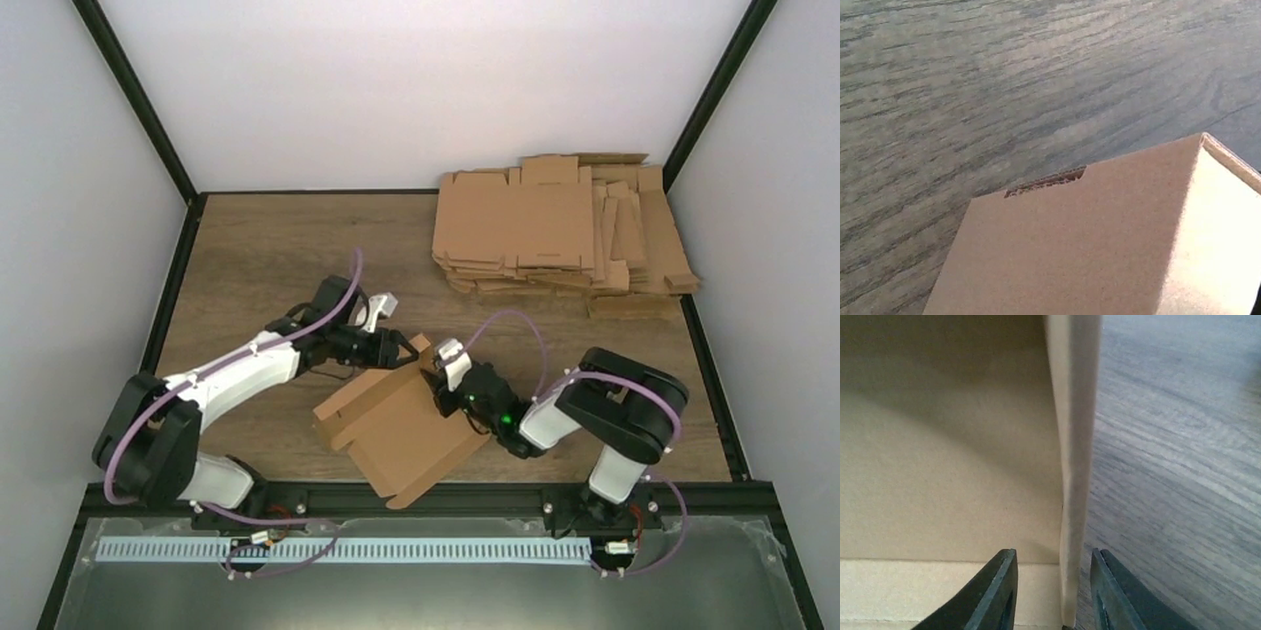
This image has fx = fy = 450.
pixel column 1170, row 132 depth (from camera): 27 cm
pixel column 1115, row 257 → pixel column 1039, row 40 length: 15 cm
z offset pixel column 1125, row 131 from pixel column 982, row 149: 5 cm
